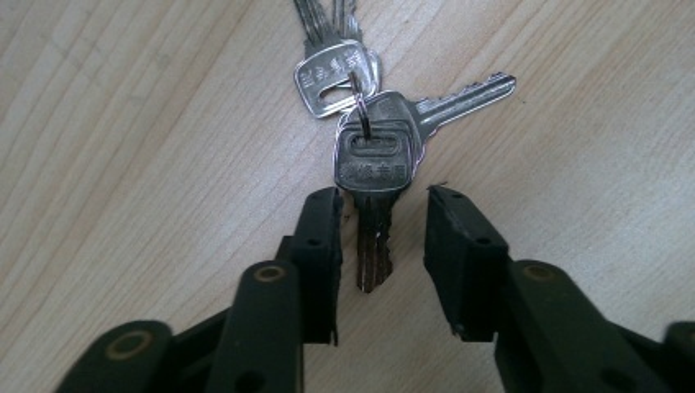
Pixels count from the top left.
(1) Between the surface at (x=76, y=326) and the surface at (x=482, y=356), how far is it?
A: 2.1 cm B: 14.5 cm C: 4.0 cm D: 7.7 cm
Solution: B
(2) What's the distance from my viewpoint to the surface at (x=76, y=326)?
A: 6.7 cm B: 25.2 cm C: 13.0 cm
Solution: C
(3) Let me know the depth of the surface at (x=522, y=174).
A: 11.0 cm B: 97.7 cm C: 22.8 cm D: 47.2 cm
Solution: A
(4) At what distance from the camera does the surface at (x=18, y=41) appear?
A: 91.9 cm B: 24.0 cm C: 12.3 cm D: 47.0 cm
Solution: C
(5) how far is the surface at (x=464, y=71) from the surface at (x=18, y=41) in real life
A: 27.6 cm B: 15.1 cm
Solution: B
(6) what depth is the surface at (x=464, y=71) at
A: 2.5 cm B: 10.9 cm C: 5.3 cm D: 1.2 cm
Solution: B
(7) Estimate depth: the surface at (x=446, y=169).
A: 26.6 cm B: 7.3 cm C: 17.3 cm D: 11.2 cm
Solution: D
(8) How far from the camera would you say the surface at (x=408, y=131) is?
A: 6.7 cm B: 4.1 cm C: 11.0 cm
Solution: C
